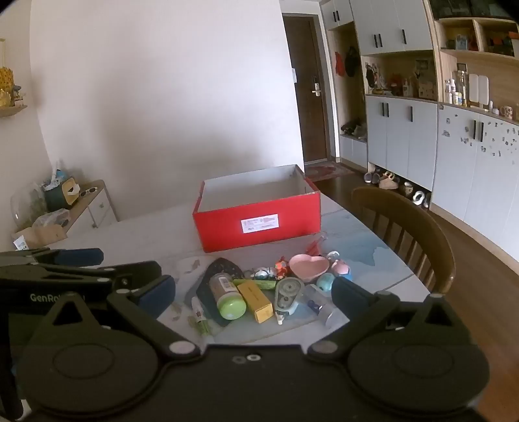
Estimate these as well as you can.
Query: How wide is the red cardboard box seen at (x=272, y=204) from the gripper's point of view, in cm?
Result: 26.2
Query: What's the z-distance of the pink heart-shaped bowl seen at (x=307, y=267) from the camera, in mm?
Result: 422
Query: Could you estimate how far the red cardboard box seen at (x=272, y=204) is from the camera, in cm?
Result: 48.1
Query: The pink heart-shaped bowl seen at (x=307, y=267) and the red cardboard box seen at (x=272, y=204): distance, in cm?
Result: 14.2
